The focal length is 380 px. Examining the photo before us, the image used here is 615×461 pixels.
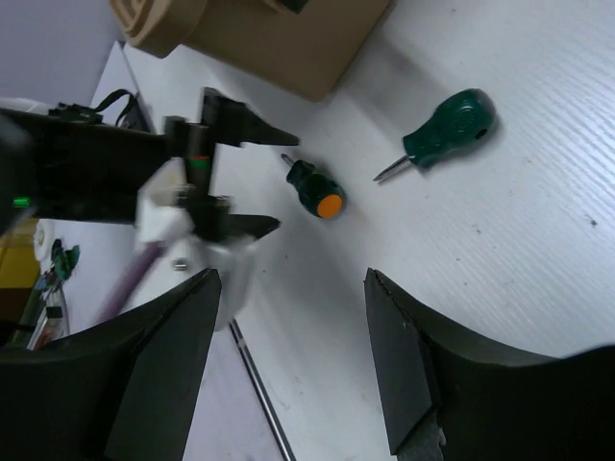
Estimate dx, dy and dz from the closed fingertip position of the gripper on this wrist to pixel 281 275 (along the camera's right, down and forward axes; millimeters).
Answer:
(-20, 21, 219)

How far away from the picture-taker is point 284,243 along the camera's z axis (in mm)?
368

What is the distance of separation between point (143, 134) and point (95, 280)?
23.29 inches

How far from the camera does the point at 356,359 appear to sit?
30.1 centimetres

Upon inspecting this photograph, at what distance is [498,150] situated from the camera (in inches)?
9.60

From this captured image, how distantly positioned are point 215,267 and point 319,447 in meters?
0.24

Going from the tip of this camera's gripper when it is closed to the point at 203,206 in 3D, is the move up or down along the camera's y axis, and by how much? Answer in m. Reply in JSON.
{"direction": "up", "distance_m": 0.028}

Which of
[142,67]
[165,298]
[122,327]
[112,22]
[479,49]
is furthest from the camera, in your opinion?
[112,22]

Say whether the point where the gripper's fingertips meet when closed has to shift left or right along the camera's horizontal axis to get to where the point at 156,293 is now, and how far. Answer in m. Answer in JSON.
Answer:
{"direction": "left", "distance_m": 0.056}

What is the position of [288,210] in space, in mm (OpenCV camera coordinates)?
(-19, -25, 370)

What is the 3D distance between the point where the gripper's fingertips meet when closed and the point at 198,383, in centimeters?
5.1

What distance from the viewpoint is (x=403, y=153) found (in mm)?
291

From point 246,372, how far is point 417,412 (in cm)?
33.0

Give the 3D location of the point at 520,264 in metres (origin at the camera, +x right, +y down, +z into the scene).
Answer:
(0.130, 0.017, 0.229)

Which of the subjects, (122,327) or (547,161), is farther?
(547,161)

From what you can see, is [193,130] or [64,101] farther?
[64,101]

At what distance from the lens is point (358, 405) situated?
0.968ft

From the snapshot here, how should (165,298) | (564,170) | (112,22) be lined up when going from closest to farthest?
(165,298), (564,170), (112,22)

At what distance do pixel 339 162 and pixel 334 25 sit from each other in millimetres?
107

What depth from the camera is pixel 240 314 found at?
403 mm

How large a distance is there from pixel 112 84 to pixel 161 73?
0.21 meters

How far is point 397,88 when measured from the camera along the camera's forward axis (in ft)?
0.98

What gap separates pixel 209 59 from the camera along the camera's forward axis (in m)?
0.50

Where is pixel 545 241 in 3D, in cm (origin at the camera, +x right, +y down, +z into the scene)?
(14.1, 0.3, 22.1)

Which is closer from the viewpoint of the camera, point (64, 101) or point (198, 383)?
point (198, 383)

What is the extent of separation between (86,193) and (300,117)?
22.6 cm

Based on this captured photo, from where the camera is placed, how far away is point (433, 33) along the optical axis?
28.2 cm
